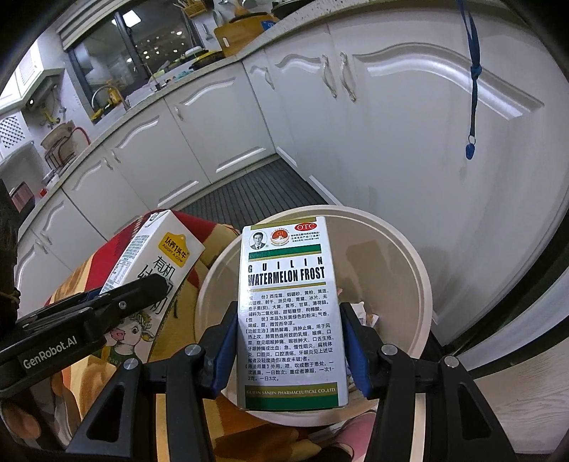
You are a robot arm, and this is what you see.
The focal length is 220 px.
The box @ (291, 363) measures 48 mm across.
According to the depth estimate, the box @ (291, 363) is 87 mm from the camera.
